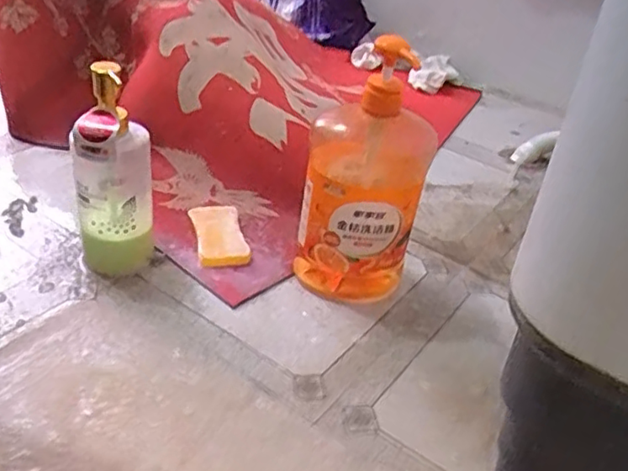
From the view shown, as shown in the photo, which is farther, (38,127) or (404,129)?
(38,127)

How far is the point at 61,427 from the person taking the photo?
0.49m

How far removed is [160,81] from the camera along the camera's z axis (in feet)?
2.79

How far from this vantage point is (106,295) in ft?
2.05

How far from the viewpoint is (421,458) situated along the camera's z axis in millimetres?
505

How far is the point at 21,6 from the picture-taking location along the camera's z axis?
886 millimetres

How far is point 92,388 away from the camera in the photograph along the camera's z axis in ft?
1.73

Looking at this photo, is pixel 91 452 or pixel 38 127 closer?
pixel 91 452

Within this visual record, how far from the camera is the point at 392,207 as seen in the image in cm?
60.2

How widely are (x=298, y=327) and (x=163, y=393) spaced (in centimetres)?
15.0

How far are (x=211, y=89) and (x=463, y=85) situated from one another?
565 millimetres

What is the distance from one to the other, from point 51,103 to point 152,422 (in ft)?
1.85

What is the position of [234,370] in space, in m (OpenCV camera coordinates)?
(-0.072, 0.124, 0.568)

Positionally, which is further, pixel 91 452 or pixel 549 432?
pixel 91 452

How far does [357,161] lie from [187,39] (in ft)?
1.21

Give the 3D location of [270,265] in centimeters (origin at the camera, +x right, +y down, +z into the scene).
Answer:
(-4.8, 3.3, 68.4)

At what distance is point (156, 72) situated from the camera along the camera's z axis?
858mm

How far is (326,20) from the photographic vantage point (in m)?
1.30

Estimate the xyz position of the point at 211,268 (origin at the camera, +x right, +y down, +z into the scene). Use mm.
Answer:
(-111, 36, 671)

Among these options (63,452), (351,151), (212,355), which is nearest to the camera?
(63,452)

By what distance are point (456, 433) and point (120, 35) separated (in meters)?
0.71

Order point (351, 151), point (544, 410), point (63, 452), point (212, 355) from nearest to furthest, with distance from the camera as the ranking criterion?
point (544, 410) → point (63, 452) → point (212, 355) → point (351, 151)

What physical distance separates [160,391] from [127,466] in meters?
0.08
